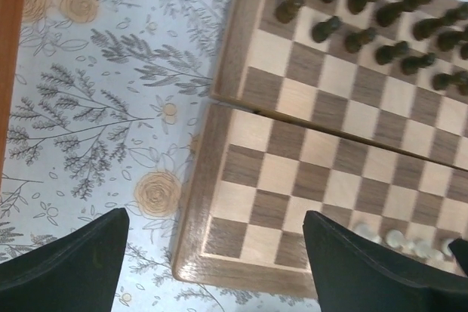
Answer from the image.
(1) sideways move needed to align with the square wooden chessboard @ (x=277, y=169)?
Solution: About 4.7 cm to the right, I think.
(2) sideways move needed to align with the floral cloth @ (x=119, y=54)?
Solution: About 8.0 cm to the left, I think.
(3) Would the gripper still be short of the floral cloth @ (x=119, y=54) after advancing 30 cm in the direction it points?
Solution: no
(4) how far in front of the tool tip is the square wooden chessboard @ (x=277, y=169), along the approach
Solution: Around 9.4 cm forward.
